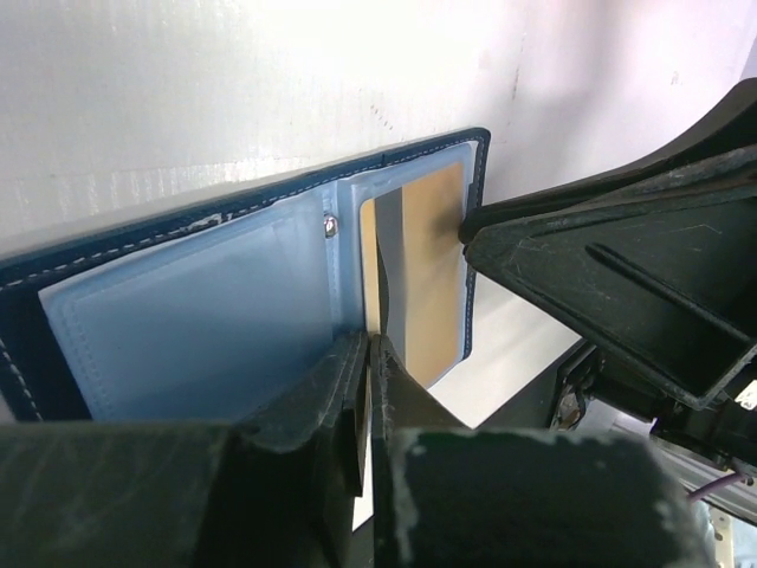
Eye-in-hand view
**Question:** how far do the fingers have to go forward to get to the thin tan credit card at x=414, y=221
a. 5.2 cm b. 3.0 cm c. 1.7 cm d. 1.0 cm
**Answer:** b. 3.0 cm

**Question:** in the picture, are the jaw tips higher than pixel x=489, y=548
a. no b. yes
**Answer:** b. yes

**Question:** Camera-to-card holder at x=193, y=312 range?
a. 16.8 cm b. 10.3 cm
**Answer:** b. 10.3 cm

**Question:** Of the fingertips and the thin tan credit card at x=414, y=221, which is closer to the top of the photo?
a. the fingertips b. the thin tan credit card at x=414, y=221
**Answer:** b. the thin tan credit card at x=414, y=221

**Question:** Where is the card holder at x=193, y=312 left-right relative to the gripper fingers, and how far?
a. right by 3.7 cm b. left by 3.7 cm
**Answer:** b. left by 3.7 cm

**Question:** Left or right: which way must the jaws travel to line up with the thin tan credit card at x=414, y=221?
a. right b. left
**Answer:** a. right

